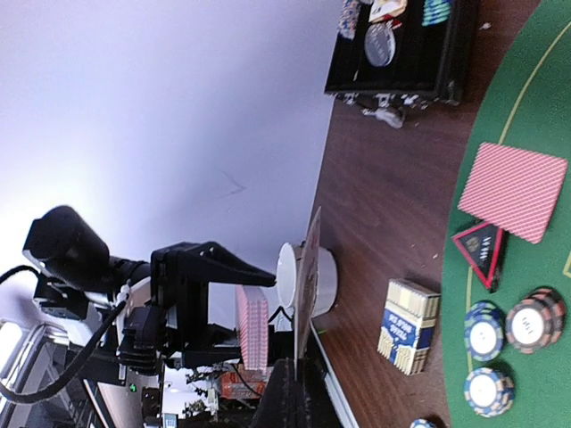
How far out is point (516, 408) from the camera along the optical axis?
0.152 metres

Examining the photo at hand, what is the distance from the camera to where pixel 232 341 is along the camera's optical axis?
0.272 metres

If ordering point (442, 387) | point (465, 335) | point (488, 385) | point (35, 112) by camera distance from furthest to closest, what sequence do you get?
point (35, 112), point (442, 387), point (465, 335), point (488, 385)

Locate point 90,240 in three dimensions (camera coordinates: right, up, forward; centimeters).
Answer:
(-17.2, -2.4, 22.1)

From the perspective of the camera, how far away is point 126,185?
59.6 centimetres

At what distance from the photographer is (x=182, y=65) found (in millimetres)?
530

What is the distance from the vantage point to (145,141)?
57.2 centimetres

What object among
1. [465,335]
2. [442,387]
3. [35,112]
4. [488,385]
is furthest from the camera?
[35,112]

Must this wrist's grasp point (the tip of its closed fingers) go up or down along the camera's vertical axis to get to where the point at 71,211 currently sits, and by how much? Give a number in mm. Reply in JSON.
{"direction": "up", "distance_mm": 55}

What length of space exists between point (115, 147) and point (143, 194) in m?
0.122

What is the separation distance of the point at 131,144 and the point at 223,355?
1.657 feet

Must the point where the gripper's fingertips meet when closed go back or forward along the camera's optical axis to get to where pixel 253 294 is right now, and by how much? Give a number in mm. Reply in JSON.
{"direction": "forward", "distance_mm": 127}

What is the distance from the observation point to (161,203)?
62.9 cm

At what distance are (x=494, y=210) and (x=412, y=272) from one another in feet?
0.447

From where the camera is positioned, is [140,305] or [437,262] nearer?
[140,305]

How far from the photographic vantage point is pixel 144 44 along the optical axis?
494 millimetres

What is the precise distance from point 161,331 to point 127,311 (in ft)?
0.092

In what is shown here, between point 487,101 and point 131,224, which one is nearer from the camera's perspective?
point 487,101

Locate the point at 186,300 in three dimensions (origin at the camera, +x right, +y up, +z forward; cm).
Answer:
(-9.1, -7.7, 24.6)

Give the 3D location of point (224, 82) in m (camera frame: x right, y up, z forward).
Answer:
(-0.132, 0.260, 0.561)

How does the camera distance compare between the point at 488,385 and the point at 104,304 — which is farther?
the point at 104,304

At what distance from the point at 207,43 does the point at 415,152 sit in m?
0.454

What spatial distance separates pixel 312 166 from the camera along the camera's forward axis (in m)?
0.662

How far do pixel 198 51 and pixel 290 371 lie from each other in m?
0.604

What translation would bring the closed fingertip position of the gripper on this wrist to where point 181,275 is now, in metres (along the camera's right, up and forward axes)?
(-0.090, 0.003, 0.140)

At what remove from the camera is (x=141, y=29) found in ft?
1.577

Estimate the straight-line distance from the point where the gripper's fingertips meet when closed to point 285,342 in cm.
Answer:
50.8
